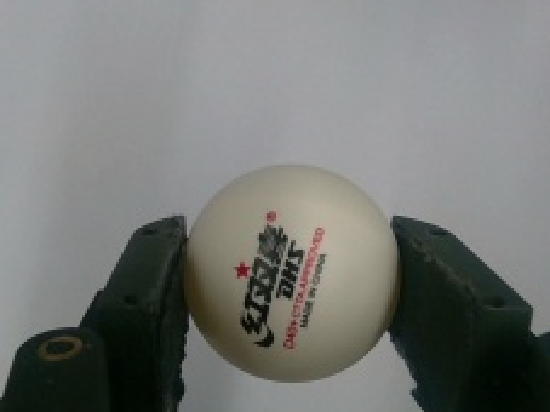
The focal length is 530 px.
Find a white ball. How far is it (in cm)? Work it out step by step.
Location: (289, 250)
Edges: (291, 166), (291, 381)
Size in pixels = 381 - 166 = 215 px
Actual size: about 3.2 cm
Depth = focal length * actual size / size in pixels = 530 * 3.2 / 215 = 7.9 cm
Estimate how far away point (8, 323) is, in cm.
26.4
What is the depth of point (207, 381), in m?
0.24
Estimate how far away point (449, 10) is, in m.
0.26
